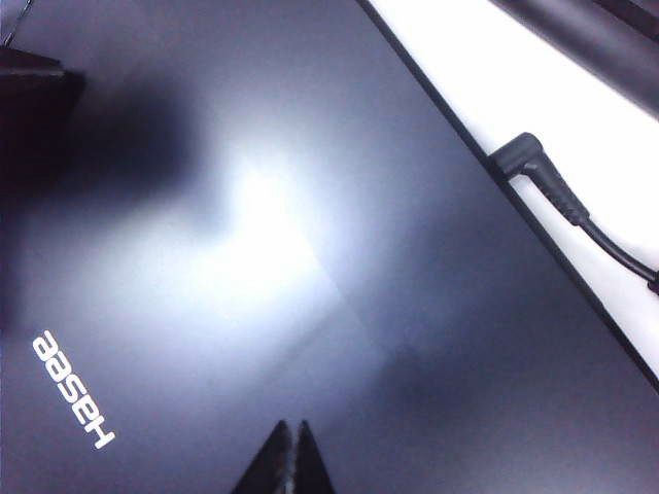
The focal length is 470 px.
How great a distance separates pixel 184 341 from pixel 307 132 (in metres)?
0.087

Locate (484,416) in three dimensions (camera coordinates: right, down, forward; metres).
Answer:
(0.048, 0.056, 0.153)

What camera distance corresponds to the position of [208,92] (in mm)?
170

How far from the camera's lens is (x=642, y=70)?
6.18 inches

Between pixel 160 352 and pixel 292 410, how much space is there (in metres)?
0.053

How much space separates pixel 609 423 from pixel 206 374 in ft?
0.438

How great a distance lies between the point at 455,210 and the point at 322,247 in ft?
0.153

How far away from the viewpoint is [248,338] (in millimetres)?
165

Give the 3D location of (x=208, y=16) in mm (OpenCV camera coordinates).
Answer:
(-46, -83, 170)

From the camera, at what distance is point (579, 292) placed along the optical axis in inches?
5.80

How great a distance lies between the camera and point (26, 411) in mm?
183

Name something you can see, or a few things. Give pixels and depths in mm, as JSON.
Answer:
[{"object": "Hasee logo", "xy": [72, 389], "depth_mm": 179}]

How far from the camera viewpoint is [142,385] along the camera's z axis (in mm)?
173

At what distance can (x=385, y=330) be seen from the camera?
6.22 inches

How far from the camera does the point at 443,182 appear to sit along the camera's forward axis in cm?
15.7
